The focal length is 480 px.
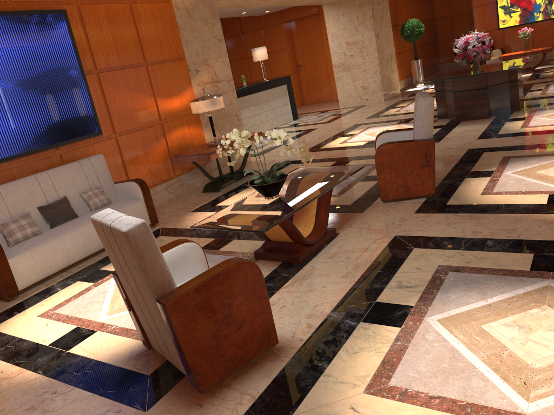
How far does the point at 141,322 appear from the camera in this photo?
9.19 ft

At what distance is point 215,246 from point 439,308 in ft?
7.65

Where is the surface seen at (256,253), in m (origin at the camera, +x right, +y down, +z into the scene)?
(-0.17, 0.54, 4.01)

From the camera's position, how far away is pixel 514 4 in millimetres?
14332

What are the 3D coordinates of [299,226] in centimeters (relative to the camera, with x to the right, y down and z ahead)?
(20, 33, 422)

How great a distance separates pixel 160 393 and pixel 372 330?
120 centimetres

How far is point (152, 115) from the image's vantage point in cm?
651

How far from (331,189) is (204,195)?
2.86 m

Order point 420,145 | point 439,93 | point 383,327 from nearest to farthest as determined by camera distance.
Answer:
point 383,327 → point 420,145 → point 439,93

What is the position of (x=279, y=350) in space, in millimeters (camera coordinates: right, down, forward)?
(14, 912, 2696)

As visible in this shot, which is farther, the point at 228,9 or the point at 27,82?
the point at 228,9

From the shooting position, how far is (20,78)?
499cm

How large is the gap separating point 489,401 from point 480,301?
82 cm

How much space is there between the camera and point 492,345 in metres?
2.37

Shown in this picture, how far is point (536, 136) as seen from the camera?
6024mm

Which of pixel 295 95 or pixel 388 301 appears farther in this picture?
pixel 295 95

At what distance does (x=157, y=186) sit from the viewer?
6618mm

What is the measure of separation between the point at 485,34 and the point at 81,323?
747 centimetres

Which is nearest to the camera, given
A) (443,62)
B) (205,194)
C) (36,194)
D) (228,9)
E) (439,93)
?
(36,194)

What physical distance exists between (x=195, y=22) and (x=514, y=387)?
6644 mm

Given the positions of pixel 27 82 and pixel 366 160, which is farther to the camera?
pixel 366 160

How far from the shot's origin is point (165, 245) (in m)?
2.98

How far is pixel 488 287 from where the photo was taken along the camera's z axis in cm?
289
